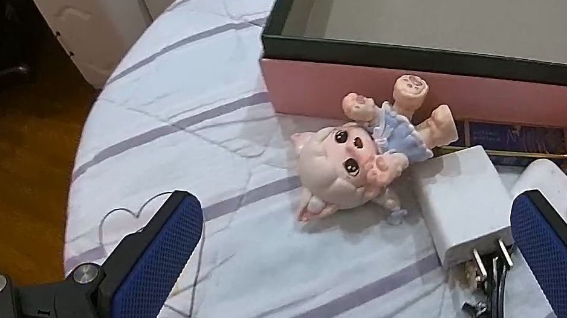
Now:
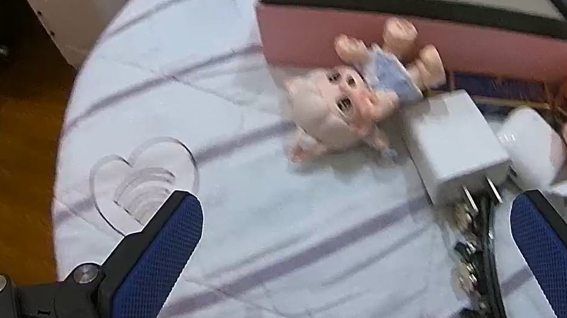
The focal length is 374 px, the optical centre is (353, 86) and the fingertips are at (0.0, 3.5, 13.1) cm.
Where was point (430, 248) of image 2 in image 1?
[438, 310]
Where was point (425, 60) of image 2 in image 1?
[436, 119]
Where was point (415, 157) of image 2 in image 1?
[426, 217]
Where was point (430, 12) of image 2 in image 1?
[442, 66]
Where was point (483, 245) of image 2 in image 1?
[492, 305]
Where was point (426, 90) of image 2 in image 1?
[438, 149]
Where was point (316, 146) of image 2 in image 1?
[323, 207]
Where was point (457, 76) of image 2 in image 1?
[473, 126]
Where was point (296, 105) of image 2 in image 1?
[302, 165]
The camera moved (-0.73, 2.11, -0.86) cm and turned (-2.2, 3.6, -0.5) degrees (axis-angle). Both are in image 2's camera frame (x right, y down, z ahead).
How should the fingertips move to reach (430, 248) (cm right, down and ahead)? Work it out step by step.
Same point in image 1: (438, 310)
Lens distortion: too large to triangulate
Depth by eye ≈ 16.0 cm
Right of the camera ≈ 3.6 cm
Down from the camera ≈ 7.6 cm
Offset = (right, down, depth) - fingertips = (3.6, 7.6, 16.0) - (0.0, 3.5, 13.1) = (3.6, 4.1, 2.9) cm
Would closing now pinch that exact spot? no
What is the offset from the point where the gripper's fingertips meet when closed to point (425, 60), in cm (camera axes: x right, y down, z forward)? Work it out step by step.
Same point in image 1: (436, 119)
Lens distortion: small
Corrected for the turn = (436, 119) rotated by (2.2, -3.6, 0.5) degrees = (411, 105)
Shift in y = 105 - 60 = 45 px
Pixels from centre = 105 - 86 = 19 px
Depth = (focal length × move down - pixels from centre × move ahead) / shift = (374 × 2.11 - 19 × (-0.86)) / 45 = (789.14 - (-16.34)) / 45 = 805.48 / 45 = 17.9 cm
Right of the camera = (x - centre x) × depth / focal length = (425 - 353) × 17.9 / 374 = 3.4 cm
Down from the camera = (y - centre y) × depth / focal length = (60 - 86) × 17.9 / 374 = -1.2 cm
Offset = (right, down, depth) - fingertips = (3.4, -1.2, 17.9) - (0.0, 3.5, 13.1) = (3.4, -4.7, 4.8) cm
Would closing now pinch that exact spot? no
